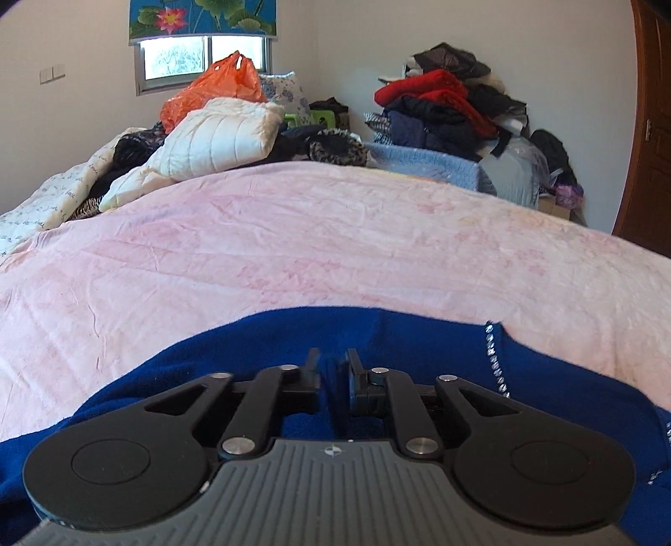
### How far away does the point at 145,383 sit from the point where this was shot (cm)? Number only.
15.1

### does the point at 154,120 sit closer to the lens than the point at 325,193 does
No.

### What's the z-distance of the point at 560,286 from the camera (cm)? Number only.
28.7

### Guess how far the point at 142,101 is from the lens. (in cm) Number only.
148.3

### Is the point at 212,539 set back farther from the camera than the point at 339,30?
No.

